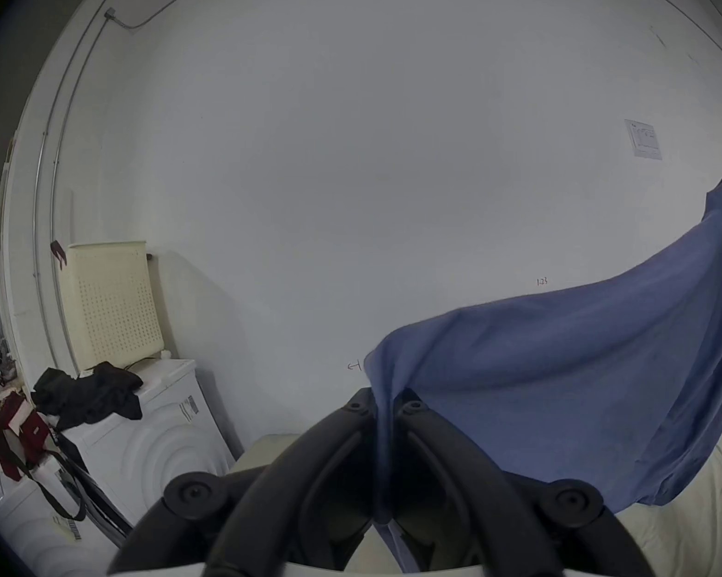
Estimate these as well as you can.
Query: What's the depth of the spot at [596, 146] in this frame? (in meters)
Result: 0.572 meters
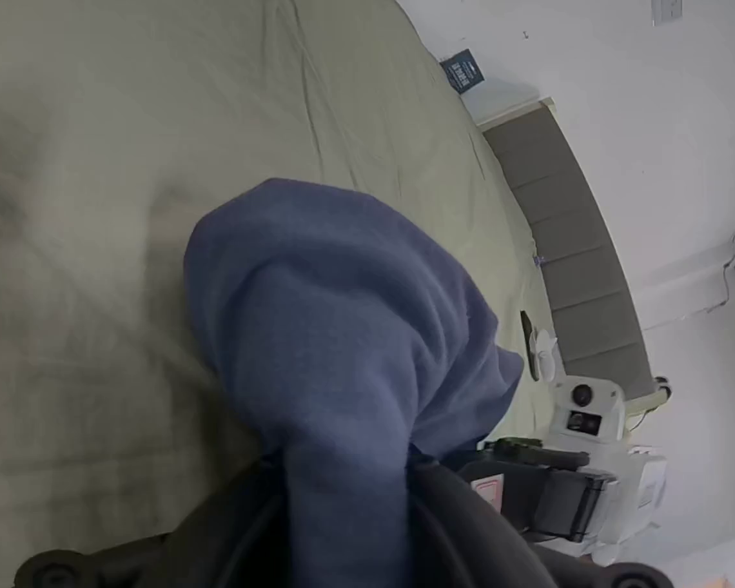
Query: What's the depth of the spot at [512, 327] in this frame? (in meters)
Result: 0.594 meters
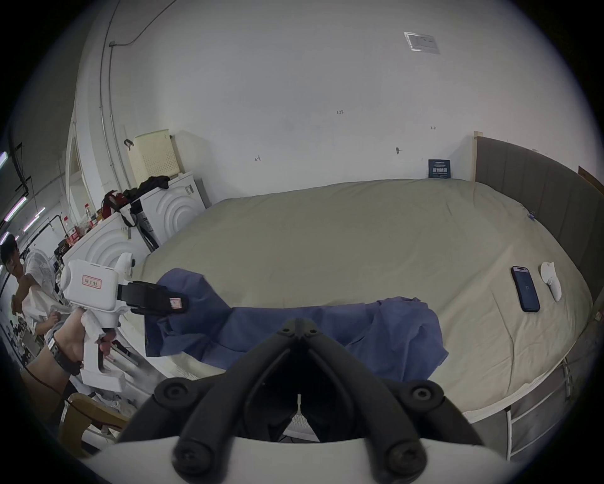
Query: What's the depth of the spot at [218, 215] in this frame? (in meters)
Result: 1.058 meters
